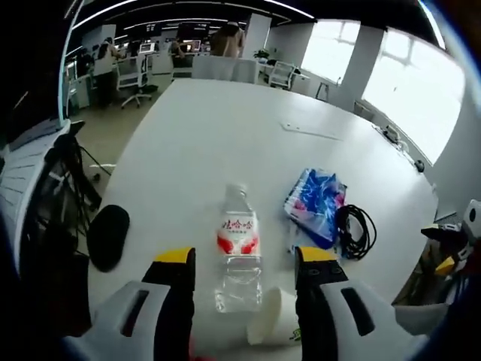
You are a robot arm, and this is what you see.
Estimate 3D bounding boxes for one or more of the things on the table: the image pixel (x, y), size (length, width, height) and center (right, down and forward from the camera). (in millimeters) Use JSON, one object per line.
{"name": "blue tissue pack", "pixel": [313, 202], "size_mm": [148, 110, 53], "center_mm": [143, 35, 255]}

